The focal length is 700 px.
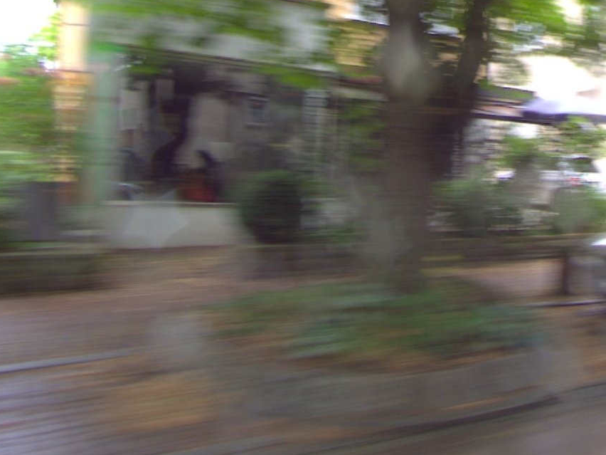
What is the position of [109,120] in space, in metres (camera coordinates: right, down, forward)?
(-2.55, -1.40, 9.96)

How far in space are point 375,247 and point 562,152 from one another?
6117 mm

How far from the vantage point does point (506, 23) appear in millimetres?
9759

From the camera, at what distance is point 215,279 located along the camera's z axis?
320 inches

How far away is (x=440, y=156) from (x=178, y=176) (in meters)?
6.39

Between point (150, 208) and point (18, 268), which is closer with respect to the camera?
point (18, 268)

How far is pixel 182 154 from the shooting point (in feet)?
40.2

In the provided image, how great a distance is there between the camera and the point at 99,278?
7890 millimetres

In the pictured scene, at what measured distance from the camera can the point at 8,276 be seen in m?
7.56

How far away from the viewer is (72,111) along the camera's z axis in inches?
341

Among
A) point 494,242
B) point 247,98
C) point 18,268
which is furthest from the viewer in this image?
point 247,98

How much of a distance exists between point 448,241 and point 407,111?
4.16 m

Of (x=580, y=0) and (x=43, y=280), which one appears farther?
(x=580, y=0)

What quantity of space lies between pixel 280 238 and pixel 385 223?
3.40 m

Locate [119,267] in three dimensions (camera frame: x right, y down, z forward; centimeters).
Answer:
(-204, 41, 860)

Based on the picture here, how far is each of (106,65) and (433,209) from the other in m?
6.02

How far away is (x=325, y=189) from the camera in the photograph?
11.0 meters

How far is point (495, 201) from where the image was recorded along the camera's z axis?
9.63 m

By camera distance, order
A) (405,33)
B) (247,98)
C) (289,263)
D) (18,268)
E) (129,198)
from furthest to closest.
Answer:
(247,98)
(129,198)
(289,263)
(18,268)
(405,33)

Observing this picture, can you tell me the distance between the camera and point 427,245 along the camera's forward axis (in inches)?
217

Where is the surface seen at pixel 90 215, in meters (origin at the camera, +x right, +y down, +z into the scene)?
(-2.77, -0.18, 10.06)

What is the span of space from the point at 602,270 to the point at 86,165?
5.86 meters

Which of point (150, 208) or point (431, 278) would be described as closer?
point (431, 278)
